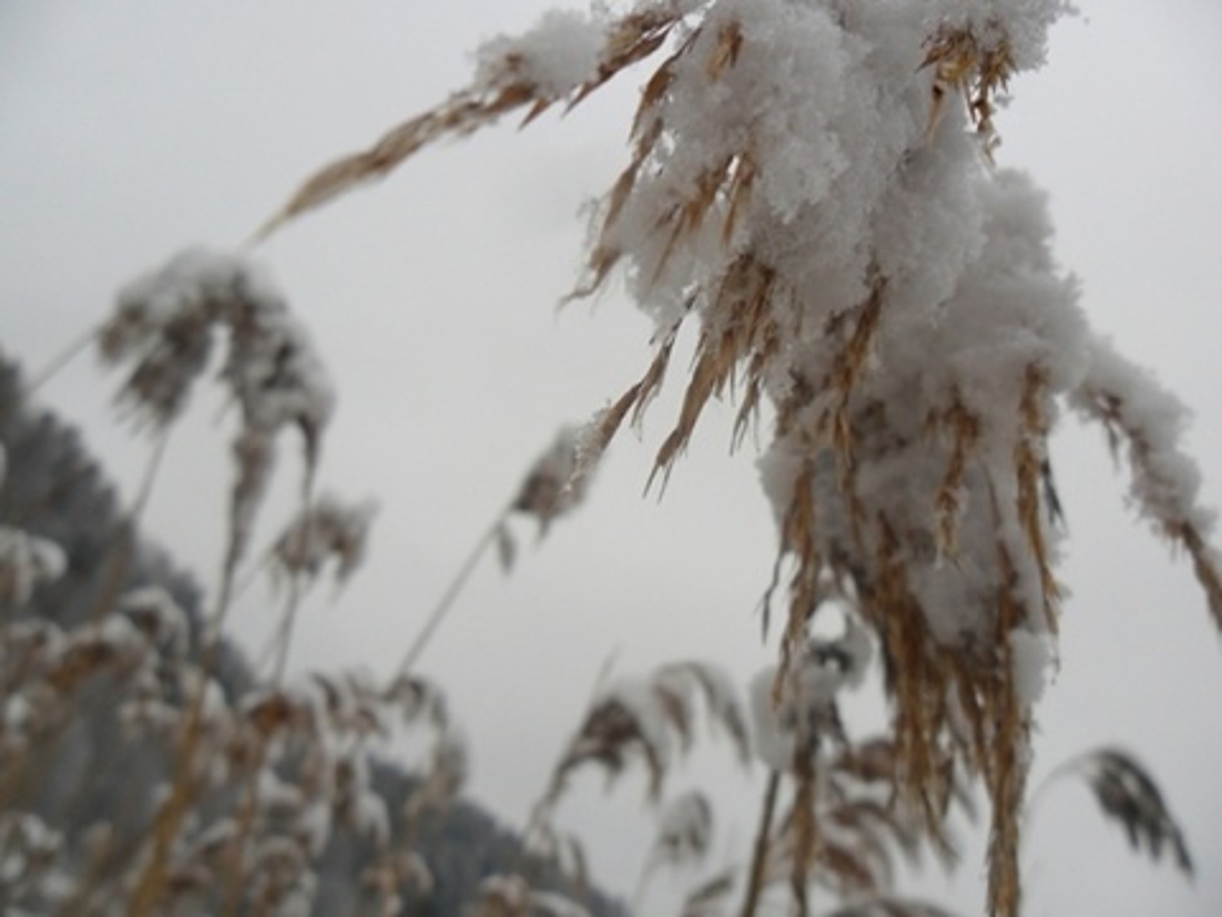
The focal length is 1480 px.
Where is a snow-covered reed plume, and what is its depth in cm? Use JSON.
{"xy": [250, 368], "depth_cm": 87.5}
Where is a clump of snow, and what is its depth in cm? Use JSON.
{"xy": [546, 54], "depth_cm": 33.6}
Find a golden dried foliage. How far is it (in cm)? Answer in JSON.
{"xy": [968, 77], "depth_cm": 34.9}
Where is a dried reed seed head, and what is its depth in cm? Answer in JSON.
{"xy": [561, 475], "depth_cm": 157.7}
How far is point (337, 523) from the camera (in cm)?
158.6
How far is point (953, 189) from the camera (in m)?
0.379
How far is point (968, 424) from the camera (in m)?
0.442
